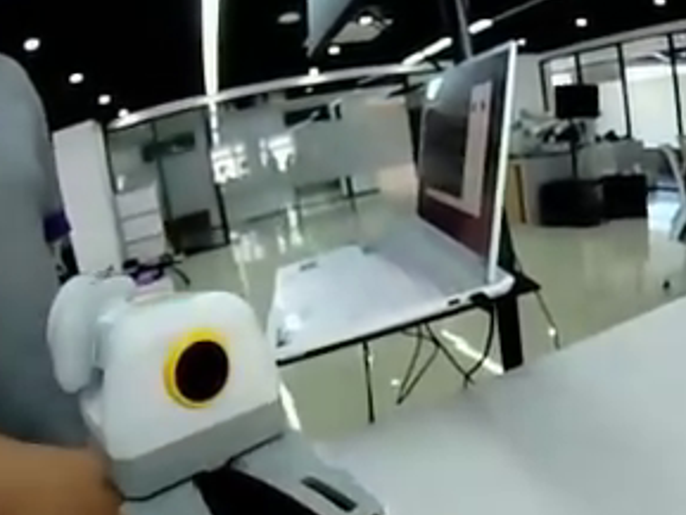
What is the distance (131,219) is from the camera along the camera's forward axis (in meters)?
5.467

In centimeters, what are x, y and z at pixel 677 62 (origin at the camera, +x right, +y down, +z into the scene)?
(362.5, -241.1, 452.5)

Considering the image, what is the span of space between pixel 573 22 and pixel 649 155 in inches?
73.63

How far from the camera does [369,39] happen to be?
17.077ft

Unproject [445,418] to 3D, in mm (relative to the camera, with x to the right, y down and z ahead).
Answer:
(115, 186, 550)

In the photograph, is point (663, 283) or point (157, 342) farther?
point (663, 283)

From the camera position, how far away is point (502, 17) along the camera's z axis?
16.800 feet

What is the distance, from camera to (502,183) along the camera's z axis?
47.1 cm

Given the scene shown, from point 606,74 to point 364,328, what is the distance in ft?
19.337

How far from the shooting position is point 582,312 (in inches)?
107.08

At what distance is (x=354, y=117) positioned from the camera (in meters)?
5.519

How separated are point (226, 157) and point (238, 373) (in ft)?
18.903

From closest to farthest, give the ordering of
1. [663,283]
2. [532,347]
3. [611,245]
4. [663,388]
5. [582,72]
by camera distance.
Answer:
[663,388], [532,347], [663,283], [611,245], [582,72]

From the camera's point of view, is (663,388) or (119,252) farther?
(119,252)

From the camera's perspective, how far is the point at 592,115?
457.6 cm

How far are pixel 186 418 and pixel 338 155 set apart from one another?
5404 mm

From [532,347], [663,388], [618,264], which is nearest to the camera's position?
[663,388]

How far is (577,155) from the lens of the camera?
4762 millimetres

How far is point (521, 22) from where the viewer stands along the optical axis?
5258mm

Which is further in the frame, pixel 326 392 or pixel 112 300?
pixel 326 392

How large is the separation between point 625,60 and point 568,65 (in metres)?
0.691

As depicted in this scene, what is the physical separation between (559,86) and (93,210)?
5.175 metres

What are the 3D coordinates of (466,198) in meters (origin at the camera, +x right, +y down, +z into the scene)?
(0.139, -0.070, 0.565)
